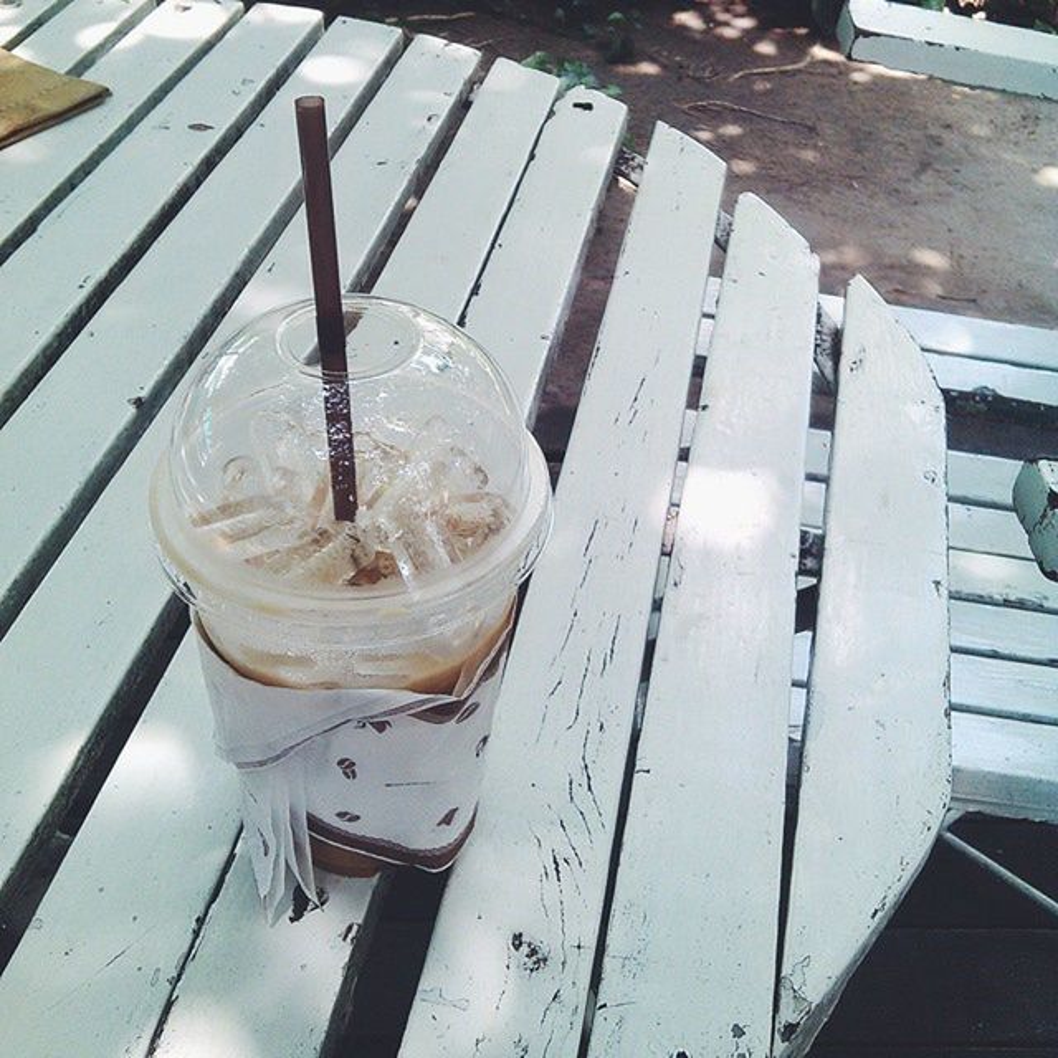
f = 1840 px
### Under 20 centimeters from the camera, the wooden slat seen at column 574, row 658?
Nope.

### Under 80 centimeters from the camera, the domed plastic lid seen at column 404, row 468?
Yep.

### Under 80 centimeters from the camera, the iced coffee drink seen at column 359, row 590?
Yep.

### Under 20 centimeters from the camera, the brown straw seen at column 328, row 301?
Nope.

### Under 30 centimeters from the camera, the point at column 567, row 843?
Nope.

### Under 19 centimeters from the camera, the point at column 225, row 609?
Nope.

